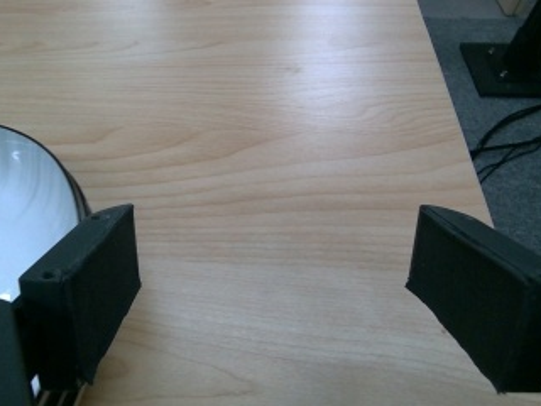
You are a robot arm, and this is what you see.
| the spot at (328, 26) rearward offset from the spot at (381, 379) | 0.144 m |
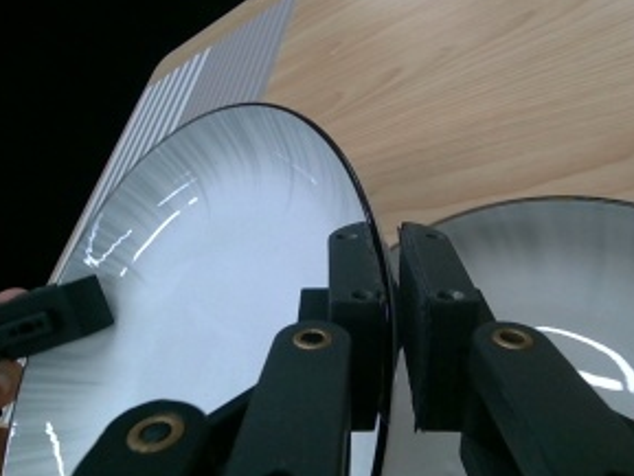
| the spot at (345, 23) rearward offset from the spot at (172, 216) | 0.183 m |
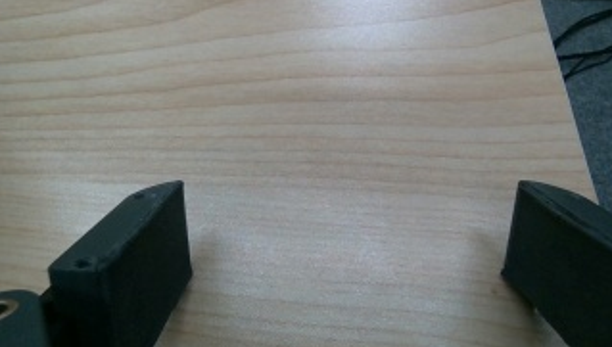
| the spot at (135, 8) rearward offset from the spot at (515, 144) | 0.032 m |
